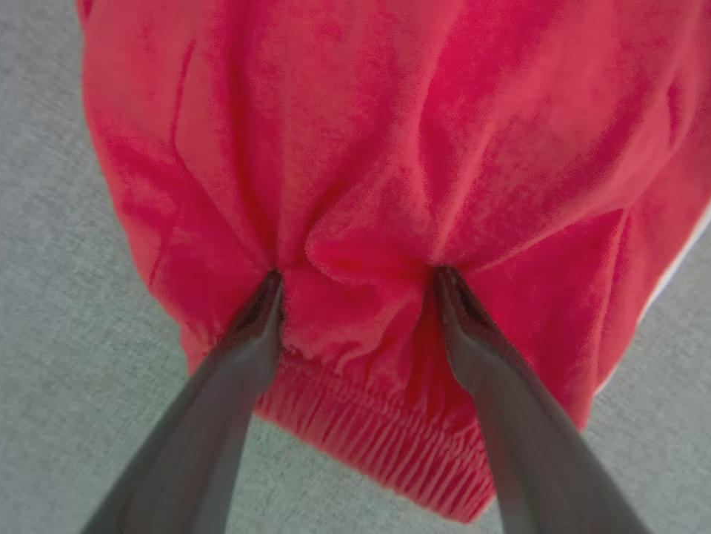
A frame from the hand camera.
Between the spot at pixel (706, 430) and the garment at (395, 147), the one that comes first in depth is the garment at (395, 147).
